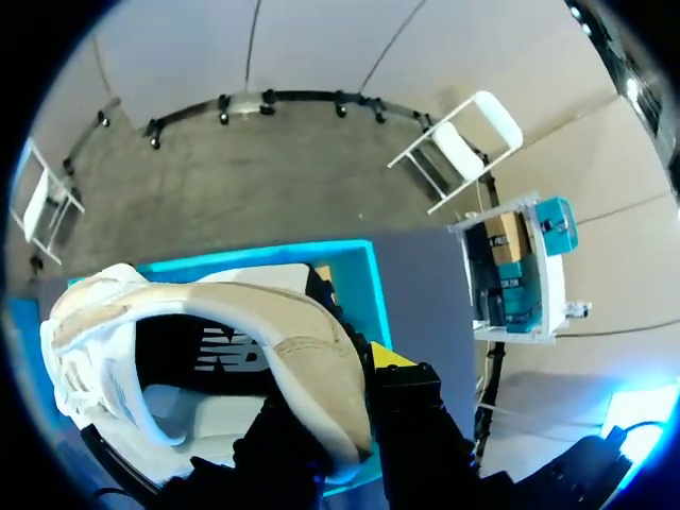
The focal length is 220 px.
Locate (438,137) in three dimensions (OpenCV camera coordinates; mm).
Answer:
(484, -722, 1098)

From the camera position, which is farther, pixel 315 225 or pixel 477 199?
pixel 477 199

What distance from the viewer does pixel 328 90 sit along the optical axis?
1.260 m

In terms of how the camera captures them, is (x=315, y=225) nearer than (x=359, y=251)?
No

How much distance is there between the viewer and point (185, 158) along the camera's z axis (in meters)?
0.916

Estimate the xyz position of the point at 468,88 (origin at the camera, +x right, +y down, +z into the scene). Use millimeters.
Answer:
(914, -1401, 1236)

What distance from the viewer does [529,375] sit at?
46.26 inches

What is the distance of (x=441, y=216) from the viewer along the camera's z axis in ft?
5.094

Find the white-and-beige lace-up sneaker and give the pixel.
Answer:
(201, 319)

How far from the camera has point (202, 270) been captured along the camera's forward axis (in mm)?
181

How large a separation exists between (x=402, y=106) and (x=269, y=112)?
3.596 ft

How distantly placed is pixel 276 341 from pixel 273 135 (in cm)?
142.5

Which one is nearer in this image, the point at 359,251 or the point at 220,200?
the point at 359,251

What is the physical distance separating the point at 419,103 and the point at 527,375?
7.871 feet

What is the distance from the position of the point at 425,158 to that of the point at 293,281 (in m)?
1.827

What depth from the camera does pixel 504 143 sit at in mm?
1702

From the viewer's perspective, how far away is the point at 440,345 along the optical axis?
0.415 meters

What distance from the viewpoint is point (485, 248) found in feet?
4.003
